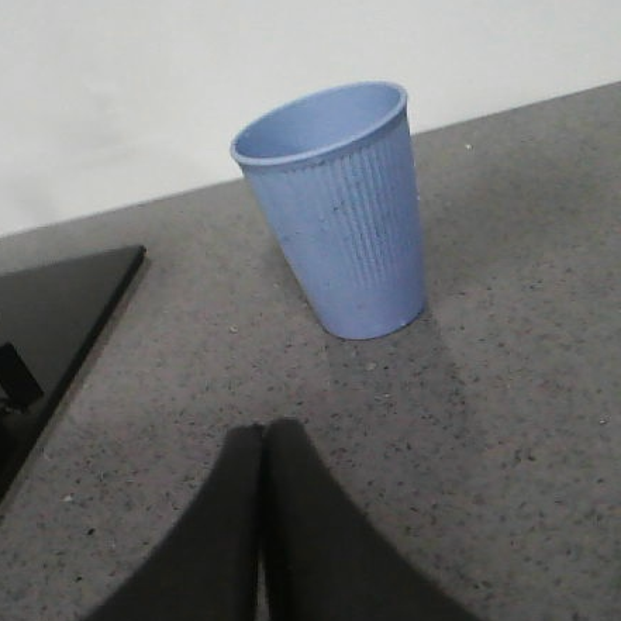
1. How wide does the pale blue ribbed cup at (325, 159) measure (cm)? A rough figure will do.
7
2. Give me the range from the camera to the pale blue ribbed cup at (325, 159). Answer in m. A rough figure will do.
0.28
